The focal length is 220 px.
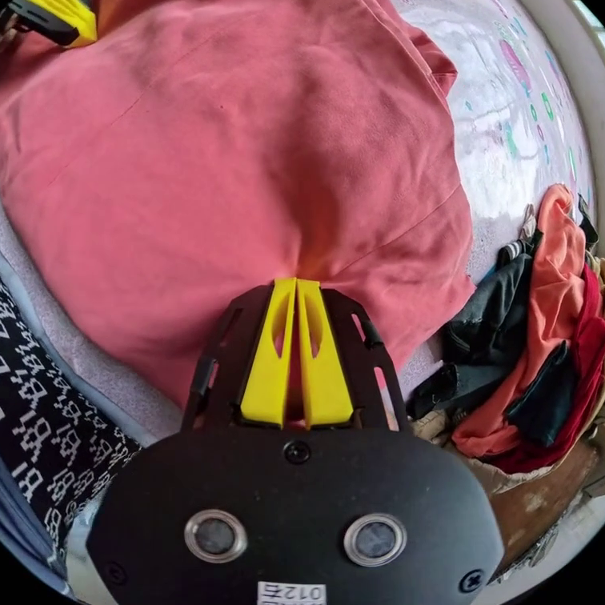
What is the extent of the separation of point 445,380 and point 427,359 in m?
0.060

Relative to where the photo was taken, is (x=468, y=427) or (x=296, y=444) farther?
(x=468, y=427)

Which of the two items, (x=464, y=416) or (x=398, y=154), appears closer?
(x=398, y=154)

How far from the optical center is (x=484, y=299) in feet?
1.012

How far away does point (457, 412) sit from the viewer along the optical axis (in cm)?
41.5

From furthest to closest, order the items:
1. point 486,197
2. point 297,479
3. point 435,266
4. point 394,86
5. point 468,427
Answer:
point 468,427 > point 486,197 > point 435,266 > point 394,86 > point 297,479

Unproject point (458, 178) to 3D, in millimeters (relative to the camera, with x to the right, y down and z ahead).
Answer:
(170, -126, 184)

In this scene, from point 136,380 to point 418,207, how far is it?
0.364 meters

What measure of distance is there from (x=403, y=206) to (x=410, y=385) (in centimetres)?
30.8

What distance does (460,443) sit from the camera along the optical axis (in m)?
0.383

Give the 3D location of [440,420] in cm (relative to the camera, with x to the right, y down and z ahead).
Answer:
(30.0, 26.3, 40.7)

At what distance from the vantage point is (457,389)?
338mm

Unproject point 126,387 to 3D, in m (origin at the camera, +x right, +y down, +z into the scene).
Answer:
(-0.215, 0.113, 0.219)

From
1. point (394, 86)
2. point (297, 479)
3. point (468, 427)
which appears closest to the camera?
point (297, 479)

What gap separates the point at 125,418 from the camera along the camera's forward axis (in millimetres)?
237

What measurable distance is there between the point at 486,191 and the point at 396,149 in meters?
0.249

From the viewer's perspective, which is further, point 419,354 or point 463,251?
point 419,354

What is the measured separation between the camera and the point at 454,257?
0.211 m

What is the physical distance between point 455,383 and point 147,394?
47.8 centimetres

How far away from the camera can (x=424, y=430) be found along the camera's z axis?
39.8 cm

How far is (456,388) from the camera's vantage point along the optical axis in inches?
13.31

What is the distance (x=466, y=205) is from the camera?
0.197m

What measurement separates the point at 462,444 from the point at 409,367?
28.7 centimetres
